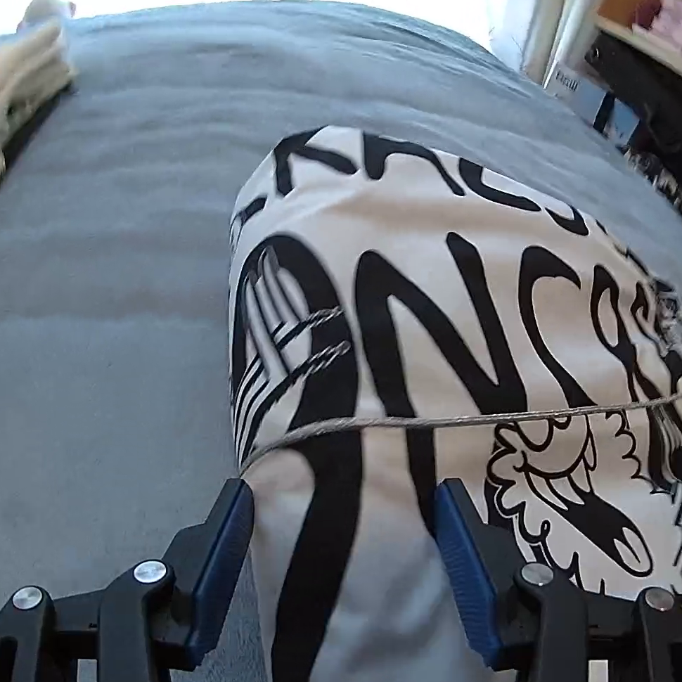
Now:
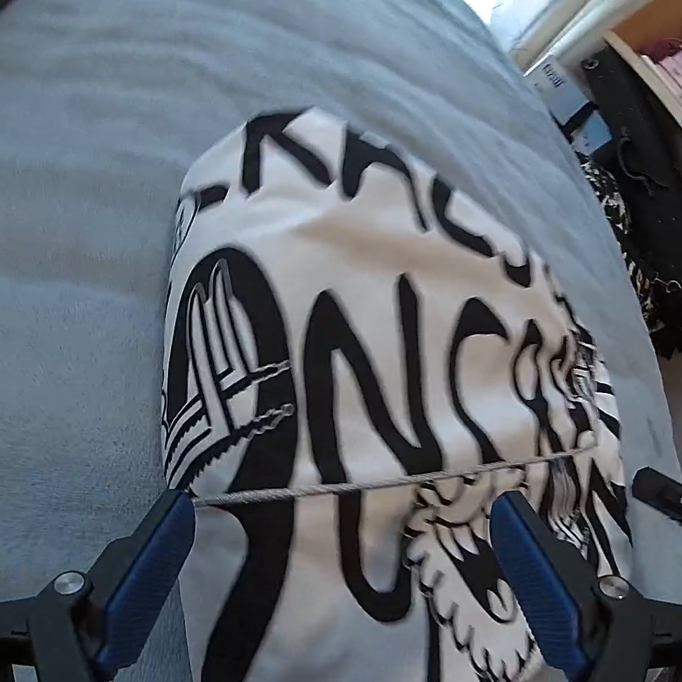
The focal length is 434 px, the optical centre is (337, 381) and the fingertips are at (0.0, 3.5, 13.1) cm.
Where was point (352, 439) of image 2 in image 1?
[419, 375]
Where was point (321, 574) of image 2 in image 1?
[398, 514]
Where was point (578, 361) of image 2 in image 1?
[664, 311]
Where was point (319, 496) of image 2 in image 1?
[387, 429]
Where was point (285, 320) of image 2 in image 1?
[331, 276]
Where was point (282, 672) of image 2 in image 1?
[360, 635]
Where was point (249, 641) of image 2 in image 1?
[322, 601]
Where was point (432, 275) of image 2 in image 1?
[481, 230]
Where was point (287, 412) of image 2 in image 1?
[343, 349]
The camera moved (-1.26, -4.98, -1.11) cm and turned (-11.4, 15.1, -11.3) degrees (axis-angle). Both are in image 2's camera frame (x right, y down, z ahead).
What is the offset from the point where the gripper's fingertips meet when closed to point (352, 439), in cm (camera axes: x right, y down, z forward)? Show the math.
In image 1: (419, 375)
Lens distortion: small
Without the rotation = (419, 375) rotated by (11.4, -15.1, 11.3) degrees = (313, 293)
Parallax in y = 293 - 439 = -146 px
Pixels from centre = 293 - 381 = -88 px
Depth = (focal length * move down - pixels from centre * move ahead) / parallax = (434 * (-4.98) - (-88) * (-1.11)) / (-146) = (-2161.32 - 97.68) / (-146) = -2259 / (-146) = 15.5 cm
Right of the camera = (x - centre x) * depth / focal length = (352 - 337) * 15.5 / 434 = 0.5 cm
Down from the camera = (y - centre y) * depth / focal length = (439 - 381) * 15.5 / 434 = 2.1 cm
Offset = (right, down, depth) - fingertips = (0.5, 2.1, 15.5) - (0.0, 3.5, 13.1) = (0.5, -1.4, 2.4) cm
Between the fingers? no
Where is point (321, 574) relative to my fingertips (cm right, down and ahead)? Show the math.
In image 1: (398, 514)
Lens distortion: noticeable, but triangulation still works here
Without the rotation = (398, 514) rotated by (11.4, -15.1, 11.3) degrees = (265, 422)
Parallax in y = 422 - 574 = -152 px
Pixels from centre = 422 - 381 = 41 px
Depth = (focal length * move down - pixels from centre * move ahead) / parallax = (434 * (-4.98) - 41 * (-1.11)) / (-152) = (-2161.32 - (-45.51)) / (-152) = -2115.81 / (-152) = 13.9 cm
Right of the camera: about -0.5 cm
Down from the camera: about 6.6 cm
Offset = (right, down, depth) - fingertips = (-0.5, 6.6, 13.9) - (0.0, 3.5, 13.1) = (-0.5, 3.1, 0.8) cm
Between the fingers? no
